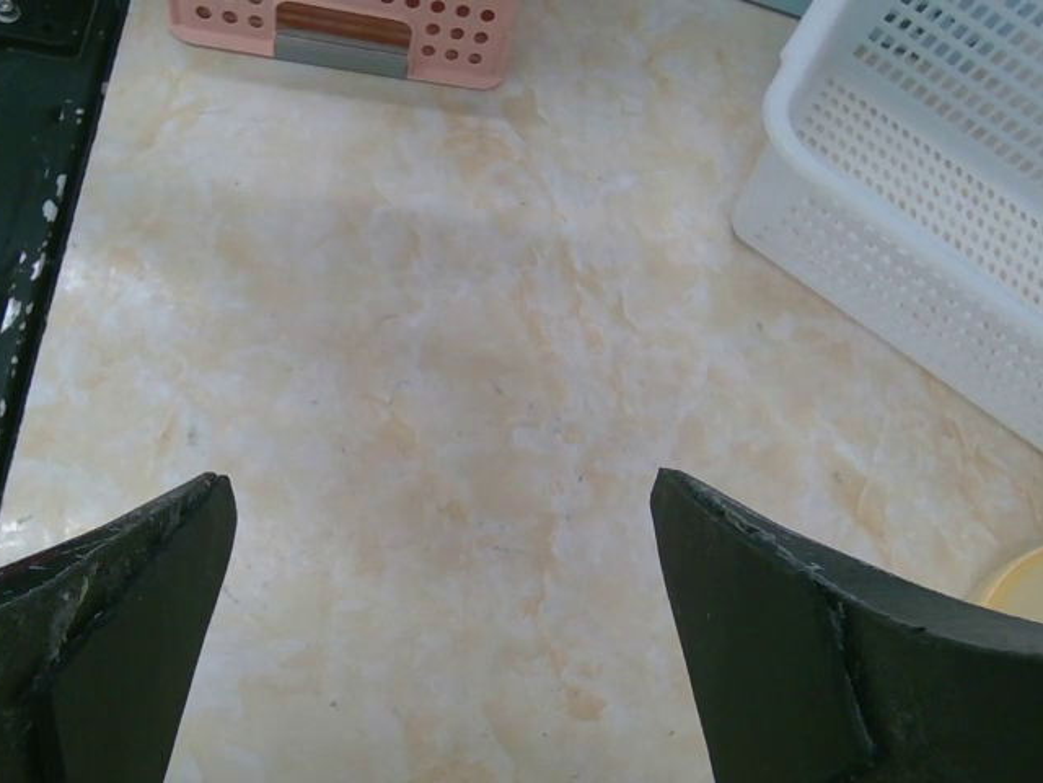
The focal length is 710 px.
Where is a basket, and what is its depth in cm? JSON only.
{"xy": [437, 41], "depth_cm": 42.0}
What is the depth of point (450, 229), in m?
0.410
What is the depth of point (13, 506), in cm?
31.4
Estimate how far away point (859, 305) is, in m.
0.426
